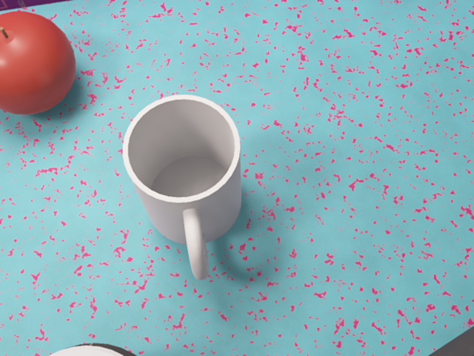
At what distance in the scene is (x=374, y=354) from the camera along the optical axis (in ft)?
1.418

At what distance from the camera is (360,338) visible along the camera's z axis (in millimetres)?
436

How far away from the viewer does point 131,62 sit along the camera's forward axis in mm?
518

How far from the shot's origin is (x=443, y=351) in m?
0.387

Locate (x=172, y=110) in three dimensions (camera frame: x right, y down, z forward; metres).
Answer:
(-0.041, -0.043, 0.411)

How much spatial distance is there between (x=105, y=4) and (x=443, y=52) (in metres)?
0.284

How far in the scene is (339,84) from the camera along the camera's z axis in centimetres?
50.7

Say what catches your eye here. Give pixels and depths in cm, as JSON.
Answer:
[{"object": "mug", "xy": [186, 166], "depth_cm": 48.0}]

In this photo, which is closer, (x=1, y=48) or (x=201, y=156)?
(x=1, y=48)

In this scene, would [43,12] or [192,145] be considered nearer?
[192,145]

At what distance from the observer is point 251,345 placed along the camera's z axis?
17.15 inches

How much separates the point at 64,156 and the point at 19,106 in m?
0.051

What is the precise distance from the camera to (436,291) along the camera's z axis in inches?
17.59

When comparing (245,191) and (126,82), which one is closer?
(245,191)

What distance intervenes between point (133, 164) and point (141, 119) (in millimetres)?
30

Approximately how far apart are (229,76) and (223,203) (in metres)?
0.145

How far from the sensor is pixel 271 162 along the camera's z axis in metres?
0.484

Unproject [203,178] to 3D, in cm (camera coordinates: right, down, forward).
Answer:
(-2.5, 0.0, 47.6)
